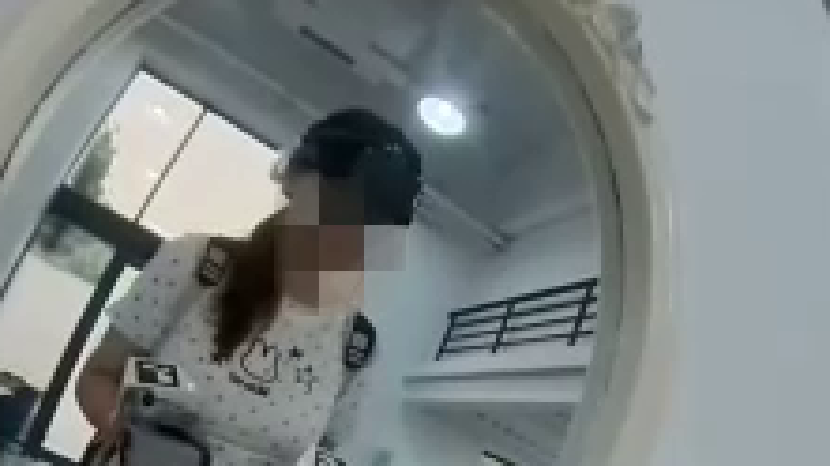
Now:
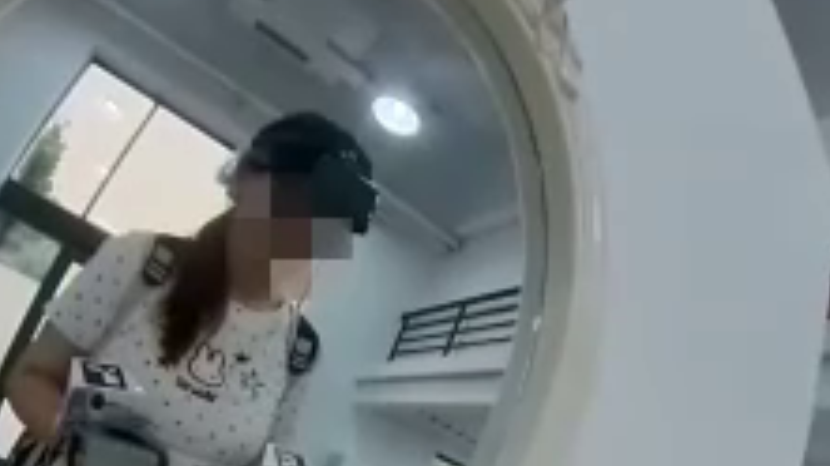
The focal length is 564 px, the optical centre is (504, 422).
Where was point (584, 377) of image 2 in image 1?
[659, 389]
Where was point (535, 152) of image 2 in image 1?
[610, 172]
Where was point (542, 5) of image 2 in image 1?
[617, 33]
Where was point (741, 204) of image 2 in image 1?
[801, 213]
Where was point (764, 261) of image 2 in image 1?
[823, 268]
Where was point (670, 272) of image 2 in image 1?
[736, 284]
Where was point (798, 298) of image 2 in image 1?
out of view
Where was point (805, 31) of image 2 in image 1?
out of view
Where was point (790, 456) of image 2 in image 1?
out of view
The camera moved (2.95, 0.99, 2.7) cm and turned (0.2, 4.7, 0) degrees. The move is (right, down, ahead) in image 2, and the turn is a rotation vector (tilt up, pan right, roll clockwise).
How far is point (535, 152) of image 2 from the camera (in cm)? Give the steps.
Match in image 1: (610, 172)
Lens distortion: too large to triangulate
Depth ~ 46.4 cm
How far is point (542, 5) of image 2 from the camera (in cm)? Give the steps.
Match in image 1: (617, 33)
Lens distortion: too large to triangulate
Depth ~ 40.9 cm
